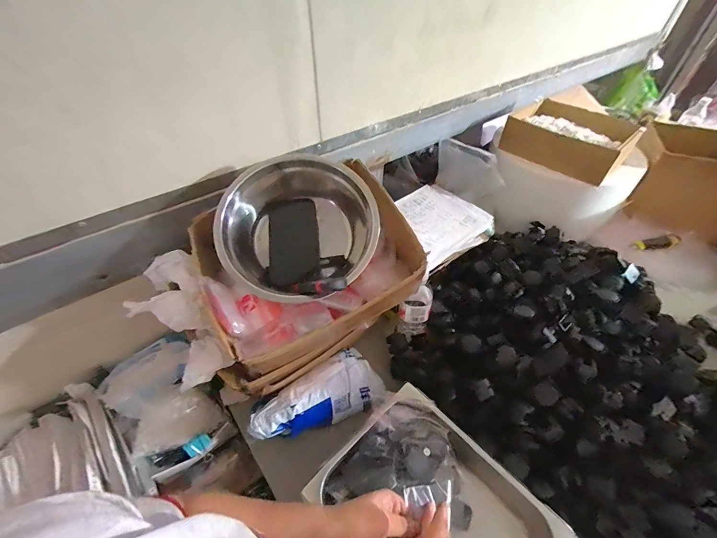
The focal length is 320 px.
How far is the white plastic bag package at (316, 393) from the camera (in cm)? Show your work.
Edges: (253, 438), (371, 367)
True size ≈ 26.0 cm
Size in pixels = √((371 − 253)² + (438 − 367)²) = 138 px
Distance from the camera = focal length × true size ÷ size in pixels = 320 × 26.0 ÷ 138 = 60.3 cm
